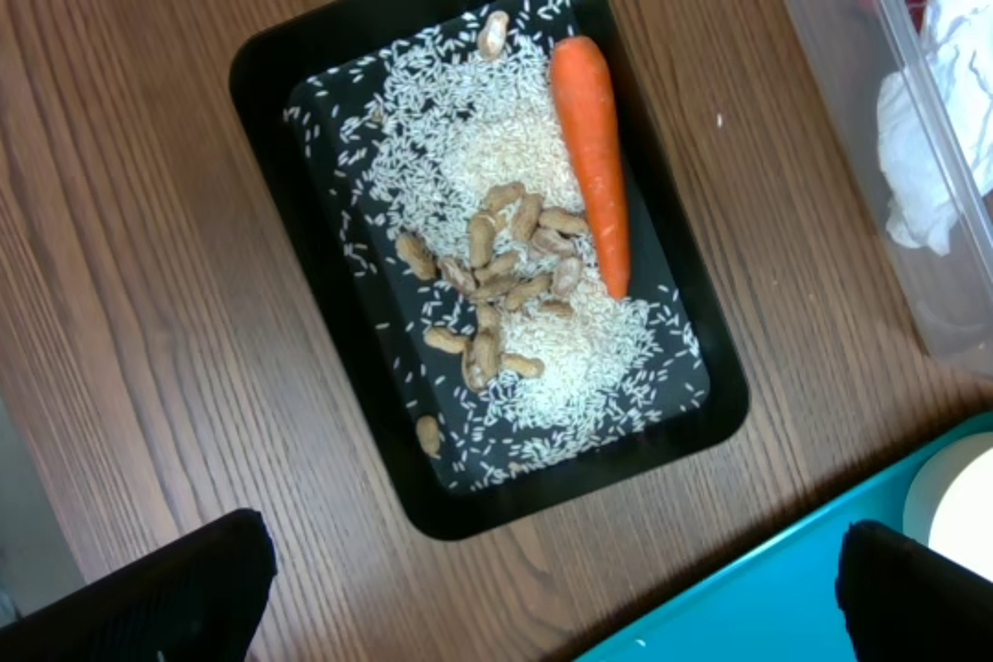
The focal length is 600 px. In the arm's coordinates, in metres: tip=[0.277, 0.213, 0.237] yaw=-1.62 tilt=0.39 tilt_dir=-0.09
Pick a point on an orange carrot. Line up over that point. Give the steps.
Orange carrot: pixel (582, 83)
Going straight down, the gripper lands at: (547, 364)
Error right in the picture ≈ 0.015 m
Error up in the picture ≈ 0.143 m
Picture right, in the arm's axes = (cos(yaw), sin(yaw)) = (cos(-1.62), sin(-1.62)) = (-0.049, -0.999)
Picture up, in the arm's axes = (-sin(yaw), cos(yaw)) = (0.999, -0.049)
Move = error right × picture right + error up × picture up = 0.015 × (-0.049, -0.999) + 0.143 × (0.999, -0.049) = (0.142, -0.022) m
New position = tip + move = (0.277, 0.213) + (0.142, -0.022) = (0.419, 0.191) m
Length of the move = √(0.142² + (-0.022)²) = 0.144 m
Lined up to begin with (within 0.02 m)? 0.144 ≥ 0.02, so no
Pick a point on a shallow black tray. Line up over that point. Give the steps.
Shallow black tray: pixel (331, 35)
Going straight down, the gripper lands at: (547, 364)
Error right in the picture ≈ -0.113 m
Error up in the picture ≈ 0.170 m
Picture right, in the arm's axes = (cos(yaw), sin(yaw)) = (cos(-1.62), sin(-1.62)) = (-0.049, -0.999)
Picture up, in the arm's axes = (-sin(yaw), cos(yaw)) = (0.999, -0.049)
Move = error right × picture right + error up × picture up = -0.113 × (-0.049, -0.999) + 0.170 × (0.999, -0.049) = (0.175, 0.105) m
New position = tip + move = (0.277, 0.213) + (0.175, 0.105) = (0.452, 0.318) m
Length of the move = √(0.175² + 0.105²) = 0.204 m
Lined up to begin with (within 0.02 m)? 0.204 ≥ 0.02, so no
